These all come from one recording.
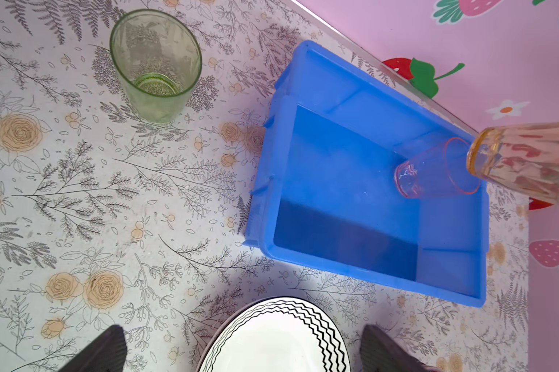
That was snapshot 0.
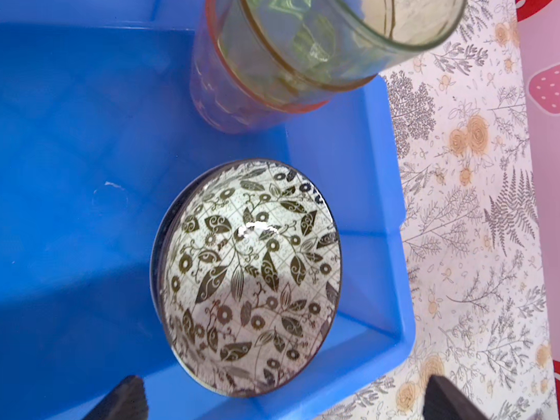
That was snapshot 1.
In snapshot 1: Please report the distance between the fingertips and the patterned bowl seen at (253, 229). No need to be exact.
Estimated at 0.15 m.
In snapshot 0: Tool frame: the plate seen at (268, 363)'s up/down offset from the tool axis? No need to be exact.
I'd say 0.23 m down.
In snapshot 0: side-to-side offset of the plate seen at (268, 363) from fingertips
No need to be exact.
For the plate seen at (268, 363): 0.03 m to the right.
